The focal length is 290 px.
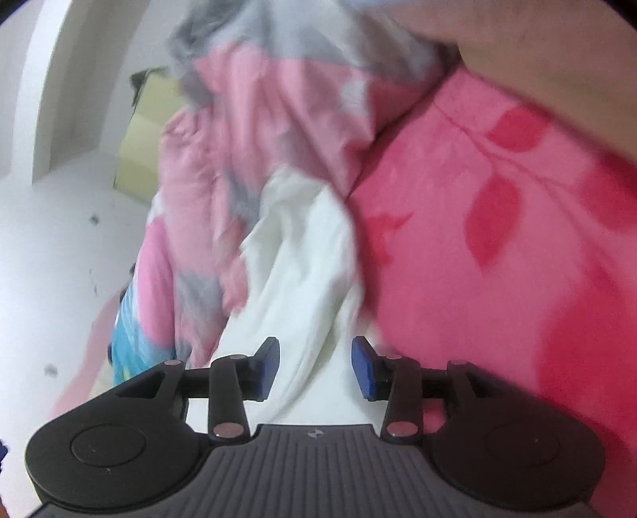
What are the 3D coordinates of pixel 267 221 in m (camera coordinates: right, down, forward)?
(-0.061, -0.065, 0.375)

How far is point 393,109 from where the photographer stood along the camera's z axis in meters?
0.267

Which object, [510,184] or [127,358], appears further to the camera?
[127,358]

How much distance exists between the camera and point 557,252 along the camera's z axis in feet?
0.306

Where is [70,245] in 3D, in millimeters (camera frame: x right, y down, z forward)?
(-1713, -189, 1550)

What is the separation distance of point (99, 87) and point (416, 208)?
3088 millimetres

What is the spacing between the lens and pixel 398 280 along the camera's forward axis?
190 millimetres

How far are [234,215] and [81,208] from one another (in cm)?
221.9

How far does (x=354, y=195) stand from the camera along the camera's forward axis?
0.313 metres

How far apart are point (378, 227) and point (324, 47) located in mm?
197

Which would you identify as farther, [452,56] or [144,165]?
[144,165]

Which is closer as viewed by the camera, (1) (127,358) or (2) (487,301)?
(2) (487,301)

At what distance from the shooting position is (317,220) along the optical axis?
29.2cm

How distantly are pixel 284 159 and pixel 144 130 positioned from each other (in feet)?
6.875

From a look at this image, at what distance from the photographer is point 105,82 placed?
5.807 feet

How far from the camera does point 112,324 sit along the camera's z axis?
4.588 ft

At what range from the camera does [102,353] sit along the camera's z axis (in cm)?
126.4
